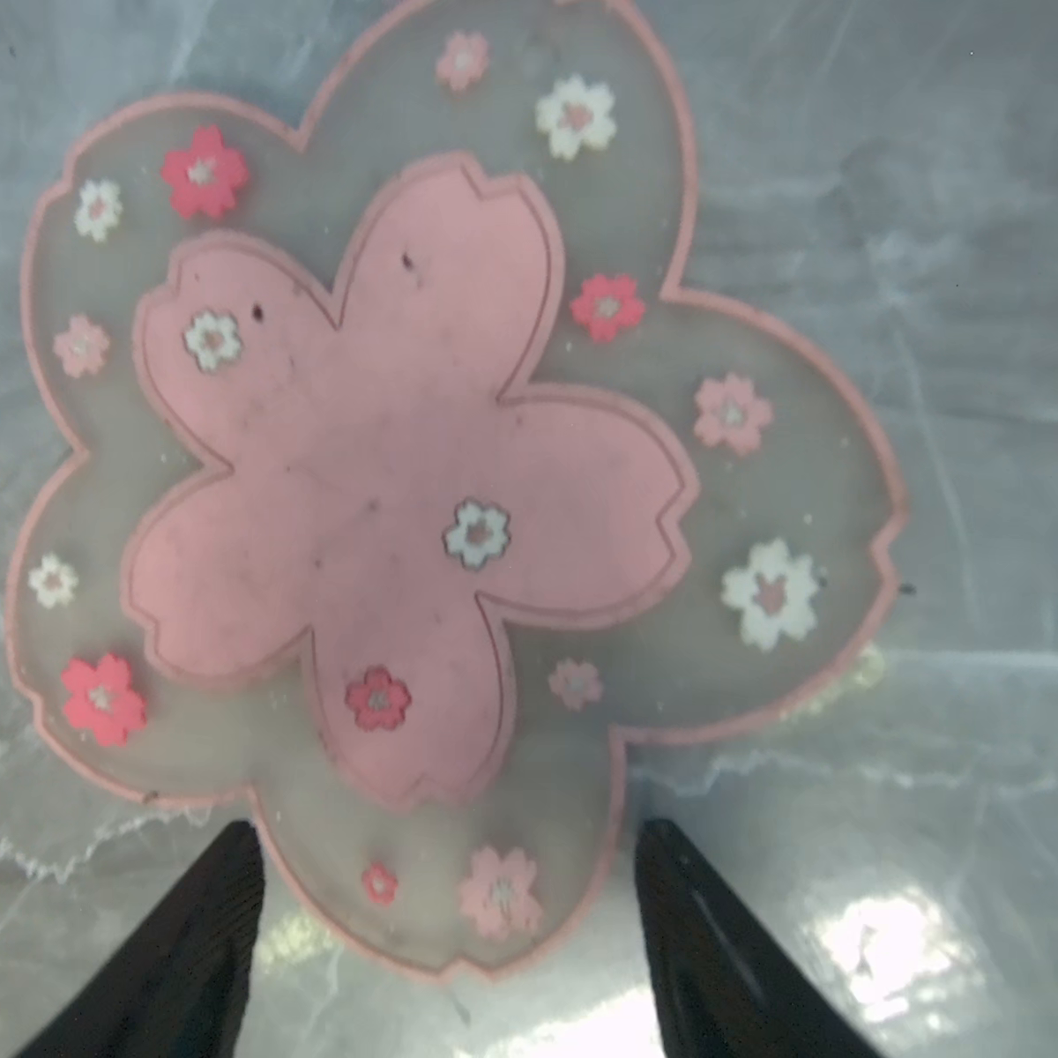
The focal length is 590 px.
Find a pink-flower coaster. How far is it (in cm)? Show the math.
Location: (445, 563)
Edges: (182, 94), (613, 849)
Span in pixels = √((613 - 182)² + (849 - 94)²) = 869 px
Physical span ≈ 14.5 cm
Depth = focal length · physical span / span in pixels = 590 · 14.5 / 869 = 9.8 cm
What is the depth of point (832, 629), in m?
0.091
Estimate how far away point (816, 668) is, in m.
0.092
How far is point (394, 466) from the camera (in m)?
0.102
